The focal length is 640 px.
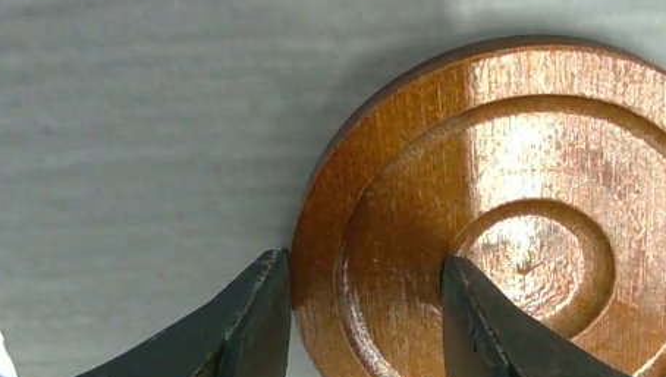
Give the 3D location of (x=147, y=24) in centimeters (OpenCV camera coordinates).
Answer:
(-3.9, -3.4, 13.6)

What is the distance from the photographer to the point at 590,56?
0.399 ft

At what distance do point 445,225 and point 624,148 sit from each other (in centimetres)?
4.1

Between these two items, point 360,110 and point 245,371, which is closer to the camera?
point 245,371

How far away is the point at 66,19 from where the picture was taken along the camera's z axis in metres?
0.14

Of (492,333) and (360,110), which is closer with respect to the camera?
(492,333)

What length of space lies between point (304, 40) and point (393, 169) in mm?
33

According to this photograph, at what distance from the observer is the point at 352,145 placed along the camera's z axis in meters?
0.13

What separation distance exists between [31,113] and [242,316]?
77 mm

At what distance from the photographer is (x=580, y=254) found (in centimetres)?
14.2

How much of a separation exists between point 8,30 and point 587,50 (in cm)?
12.0

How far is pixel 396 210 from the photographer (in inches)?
5.48

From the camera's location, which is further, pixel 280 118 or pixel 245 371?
pixel 280 118

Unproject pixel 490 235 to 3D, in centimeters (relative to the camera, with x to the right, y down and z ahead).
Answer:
(3.6, 1.1, 14.1)

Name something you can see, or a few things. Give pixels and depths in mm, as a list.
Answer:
- coaster (574,217): 138 mm

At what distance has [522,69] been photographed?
0.12 meters

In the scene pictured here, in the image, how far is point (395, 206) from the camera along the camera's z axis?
0.456 feet

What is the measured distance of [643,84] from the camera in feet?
0.40
